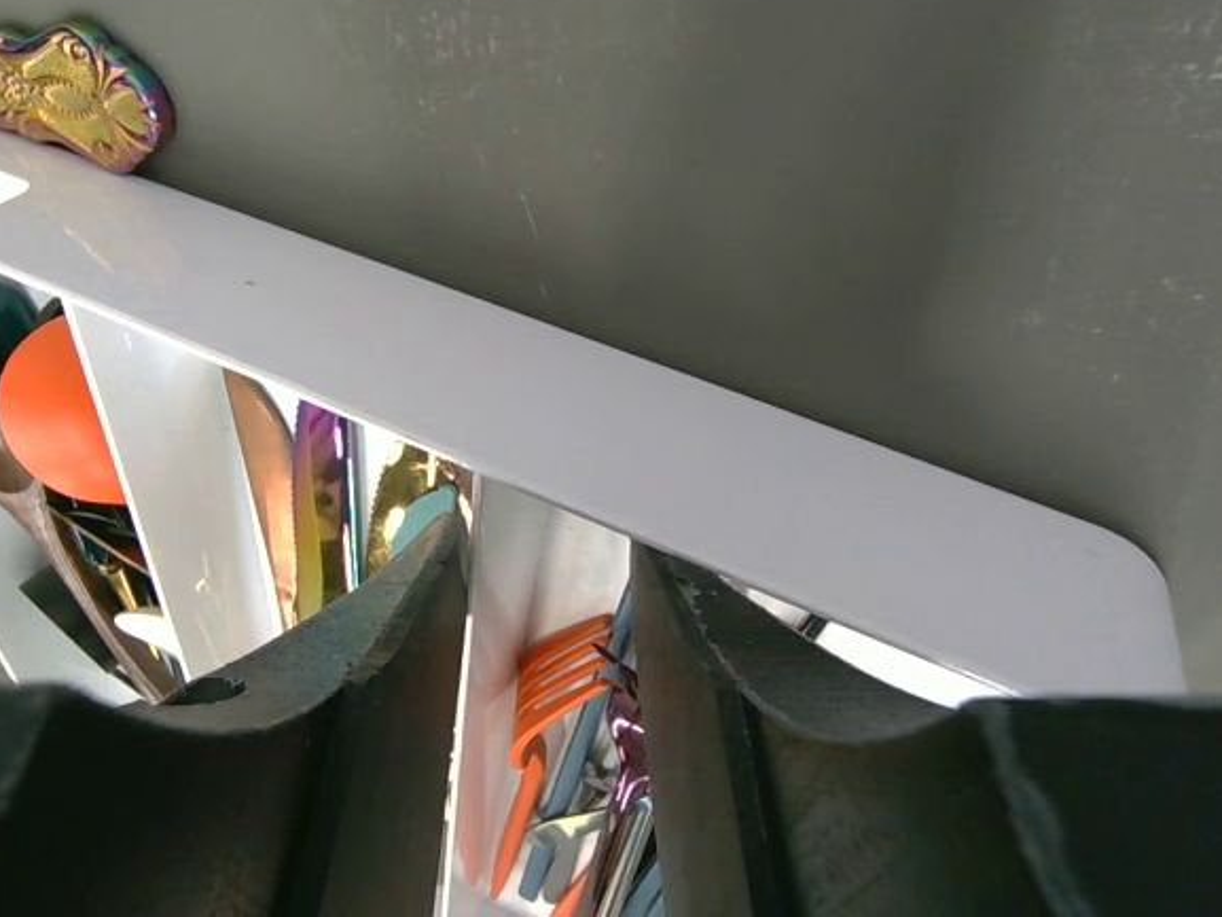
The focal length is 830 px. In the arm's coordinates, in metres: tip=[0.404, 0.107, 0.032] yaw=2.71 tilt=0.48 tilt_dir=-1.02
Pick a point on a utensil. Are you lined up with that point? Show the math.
Utensil: pixel (66, 85)
Where the gripper would land: (550, 528)
Offset right in the picture ≈ -0.104 m
Offset up in the picture ≈ 0.063 m
Picture right, in the arm's axes = (cos(yaw), sin(yaw)) = (cos(2.71), sin(2.71)) = (-0.908, 0.418)
Picture up, in the arm's axes = (-sin(yaw), cos(yaw)) = (-0.418, -0.908)
Move = offset right × picture right + offset up × picture up = -0.104 × (-0.908, 0.418) + 0.063 × (-0.418, -0.908) = (0.068, -0.101) m
Target = tip + move = (0.404, 0.107) + (0.068, -0.101) = (0.472, 0.006) m
Distance to move = √(0.068² + (-0.101)²) = 0.122 m
Lined up (within 0.02 m)? 0.122 ≥ 0.02, so no
